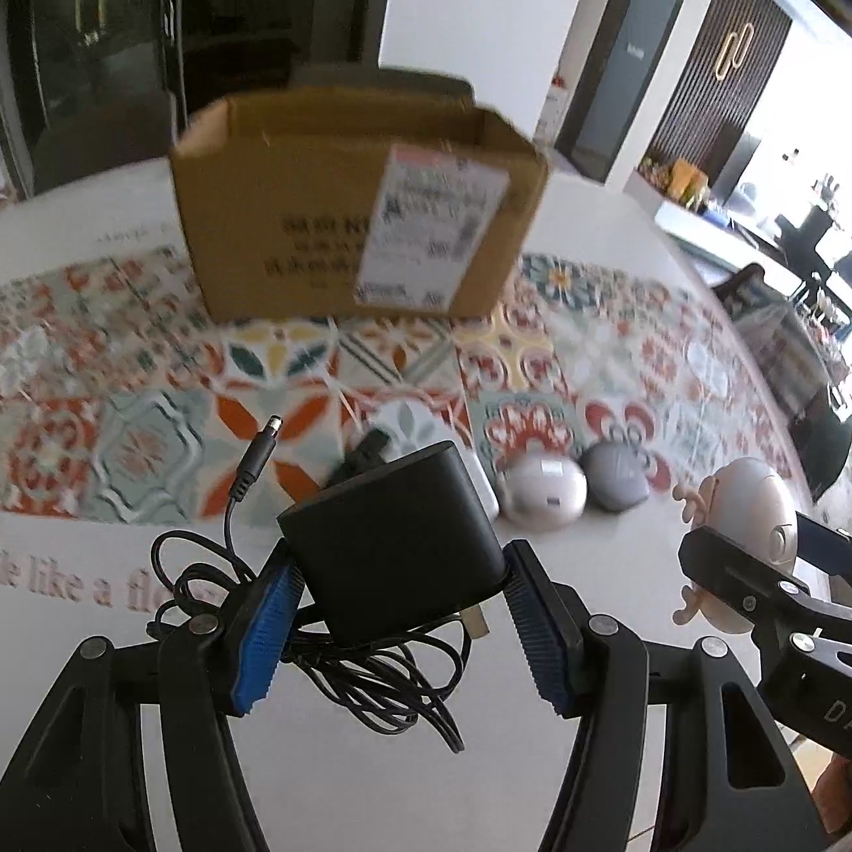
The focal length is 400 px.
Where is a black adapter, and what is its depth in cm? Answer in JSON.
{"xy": [394, 548], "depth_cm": 10.1}
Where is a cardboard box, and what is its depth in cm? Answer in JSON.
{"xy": [299, 187], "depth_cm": 19.8}
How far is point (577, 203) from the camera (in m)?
0.505
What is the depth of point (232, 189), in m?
0.189
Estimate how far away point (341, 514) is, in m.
0.102
